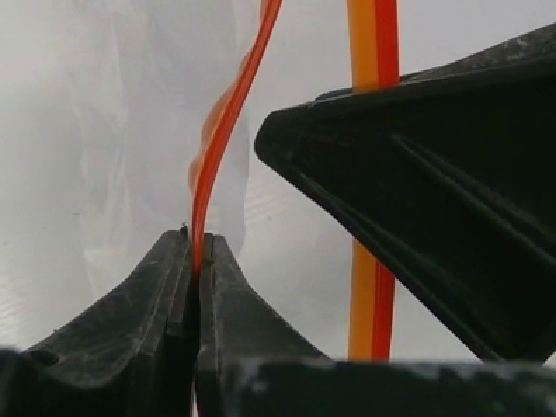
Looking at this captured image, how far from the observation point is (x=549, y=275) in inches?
4.95

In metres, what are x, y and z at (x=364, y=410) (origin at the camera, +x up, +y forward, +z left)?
(-0.010, 0.033, -0.004)

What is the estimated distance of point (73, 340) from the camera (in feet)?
0.264

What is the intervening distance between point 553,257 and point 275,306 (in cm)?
28.5

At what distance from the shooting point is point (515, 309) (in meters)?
0.132

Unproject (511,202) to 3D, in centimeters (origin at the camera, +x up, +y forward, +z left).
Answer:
(0.1, 13.0, -4.7)

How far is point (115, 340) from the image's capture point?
0.081 m

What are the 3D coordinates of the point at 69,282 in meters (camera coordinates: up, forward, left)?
(-0.042, 0.340, 0.119)

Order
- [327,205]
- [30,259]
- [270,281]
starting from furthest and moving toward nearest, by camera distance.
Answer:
[270,281]
[30,259]
[327,205]

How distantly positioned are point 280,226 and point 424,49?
0.235 m

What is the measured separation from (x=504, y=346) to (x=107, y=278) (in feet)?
0.868

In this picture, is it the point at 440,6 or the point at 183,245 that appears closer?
the point at 183,245

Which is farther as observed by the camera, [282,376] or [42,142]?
[42,142]

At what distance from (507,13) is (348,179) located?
1.810ft

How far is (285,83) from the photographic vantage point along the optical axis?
1.507 feet

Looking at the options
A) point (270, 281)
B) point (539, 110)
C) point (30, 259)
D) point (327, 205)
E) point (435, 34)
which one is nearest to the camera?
point (539, 110)

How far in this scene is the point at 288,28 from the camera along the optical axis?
1.563 feet

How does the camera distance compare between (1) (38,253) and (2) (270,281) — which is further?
(2) (270,281)

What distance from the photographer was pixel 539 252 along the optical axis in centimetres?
12.4

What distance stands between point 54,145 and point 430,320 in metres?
0.287

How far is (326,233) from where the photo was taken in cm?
43.4

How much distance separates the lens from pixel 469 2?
1.955ft

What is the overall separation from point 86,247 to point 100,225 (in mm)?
17
